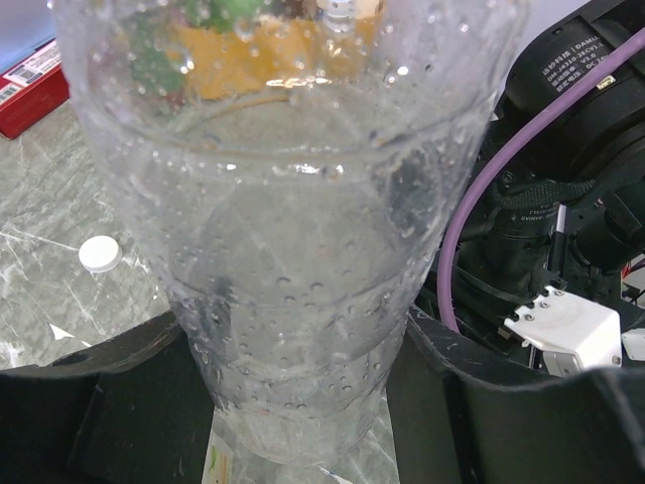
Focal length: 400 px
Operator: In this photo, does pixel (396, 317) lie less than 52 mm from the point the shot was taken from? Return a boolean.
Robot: false
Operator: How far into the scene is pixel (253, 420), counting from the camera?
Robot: 111 mm
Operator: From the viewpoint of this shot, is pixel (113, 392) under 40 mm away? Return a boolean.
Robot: false
